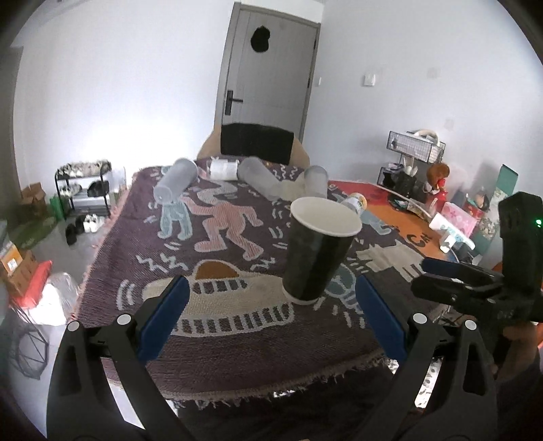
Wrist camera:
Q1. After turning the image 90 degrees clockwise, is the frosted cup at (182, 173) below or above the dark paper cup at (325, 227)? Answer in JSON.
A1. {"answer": "above"}

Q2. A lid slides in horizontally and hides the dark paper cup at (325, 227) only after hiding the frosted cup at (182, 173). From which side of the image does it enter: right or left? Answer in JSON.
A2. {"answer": "left"}

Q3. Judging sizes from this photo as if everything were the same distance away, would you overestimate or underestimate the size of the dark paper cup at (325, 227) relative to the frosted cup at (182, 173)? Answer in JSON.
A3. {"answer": "overestimate"}

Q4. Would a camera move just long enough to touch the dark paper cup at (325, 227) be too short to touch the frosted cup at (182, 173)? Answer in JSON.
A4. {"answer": "yes"}

